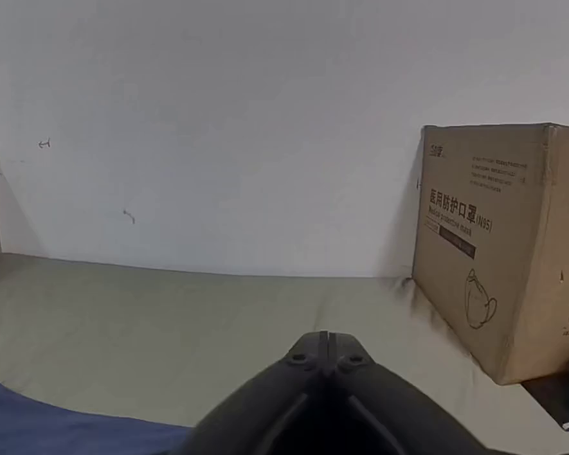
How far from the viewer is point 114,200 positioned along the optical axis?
112.1cm

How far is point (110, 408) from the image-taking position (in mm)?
519

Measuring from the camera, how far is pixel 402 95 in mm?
1033

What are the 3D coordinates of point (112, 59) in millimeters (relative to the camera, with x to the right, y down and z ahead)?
(-564, -515, 1008)

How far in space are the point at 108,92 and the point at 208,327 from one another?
78.4 centimetres

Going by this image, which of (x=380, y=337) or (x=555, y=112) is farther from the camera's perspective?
(x=555, y=112)

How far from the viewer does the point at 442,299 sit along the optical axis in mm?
904

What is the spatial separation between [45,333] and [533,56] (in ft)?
5.40

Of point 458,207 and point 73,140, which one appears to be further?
point 73,140

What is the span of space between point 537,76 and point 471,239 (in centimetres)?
74.9

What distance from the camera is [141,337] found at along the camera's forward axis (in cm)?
74.6

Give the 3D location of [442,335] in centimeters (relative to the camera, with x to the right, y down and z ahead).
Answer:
(36.2, 26.3, 78.7)

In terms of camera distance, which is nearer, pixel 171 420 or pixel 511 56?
pixel 171 420

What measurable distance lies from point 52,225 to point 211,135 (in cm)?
66.6

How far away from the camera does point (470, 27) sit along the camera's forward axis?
962 millimetres

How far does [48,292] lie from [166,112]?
633mm

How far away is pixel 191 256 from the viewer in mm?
1163

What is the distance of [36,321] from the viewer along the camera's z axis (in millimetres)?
733

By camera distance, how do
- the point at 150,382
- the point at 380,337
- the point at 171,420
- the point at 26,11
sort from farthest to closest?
the point at 26,11 → the point at 380,337 → the point at 150,382 → the point at 171,420

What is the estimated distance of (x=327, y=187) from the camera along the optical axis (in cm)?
110.9

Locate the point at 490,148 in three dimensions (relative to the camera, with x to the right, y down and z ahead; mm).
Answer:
(428, -158, 669)

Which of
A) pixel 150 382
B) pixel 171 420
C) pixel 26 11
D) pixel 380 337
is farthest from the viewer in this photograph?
pixel 26 11

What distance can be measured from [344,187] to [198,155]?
0.46m
